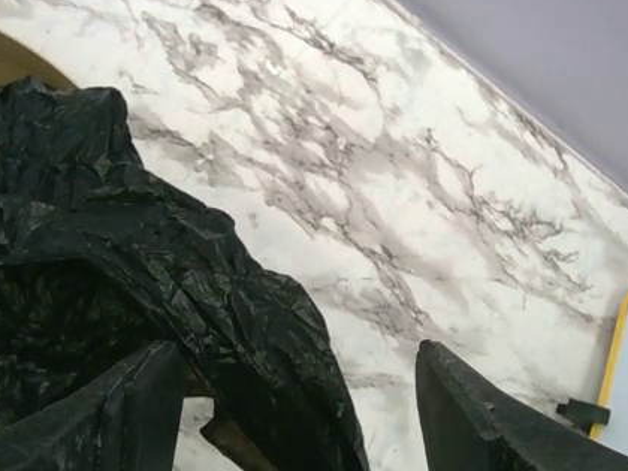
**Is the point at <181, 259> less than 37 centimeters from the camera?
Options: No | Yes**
Yes

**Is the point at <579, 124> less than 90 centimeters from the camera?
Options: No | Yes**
Yes

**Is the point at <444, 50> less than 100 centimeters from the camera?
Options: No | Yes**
Yes

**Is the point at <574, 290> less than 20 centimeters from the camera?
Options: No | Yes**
No

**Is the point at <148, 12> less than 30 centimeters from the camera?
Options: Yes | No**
No

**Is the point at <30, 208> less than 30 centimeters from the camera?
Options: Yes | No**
Yes

